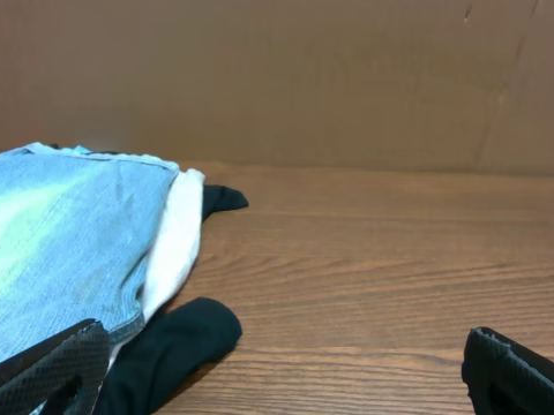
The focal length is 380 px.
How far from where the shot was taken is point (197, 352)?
0.269 metres

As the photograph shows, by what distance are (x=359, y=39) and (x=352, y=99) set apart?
8.6cm

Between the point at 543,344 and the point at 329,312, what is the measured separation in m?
0.188

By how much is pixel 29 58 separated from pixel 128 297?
45.0 centimetres

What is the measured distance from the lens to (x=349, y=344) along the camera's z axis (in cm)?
30.8

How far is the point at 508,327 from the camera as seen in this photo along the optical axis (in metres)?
0.333

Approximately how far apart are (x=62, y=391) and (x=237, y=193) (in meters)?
0.424

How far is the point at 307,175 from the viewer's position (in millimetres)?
594

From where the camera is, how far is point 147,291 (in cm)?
31.0

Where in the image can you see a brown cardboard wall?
[381,80]

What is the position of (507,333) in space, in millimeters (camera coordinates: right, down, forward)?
(206, 113, 326)

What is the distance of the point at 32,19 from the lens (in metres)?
0.503

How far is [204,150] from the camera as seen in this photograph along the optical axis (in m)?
0.610

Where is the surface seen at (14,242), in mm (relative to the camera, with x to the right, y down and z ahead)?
(-219, 29, 317)

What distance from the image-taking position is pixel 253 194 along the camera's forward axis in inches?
20.79

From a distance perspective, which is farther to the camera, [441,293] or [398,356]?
[441,293]

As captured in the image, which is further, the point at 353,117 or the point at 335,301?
the point at 353,117
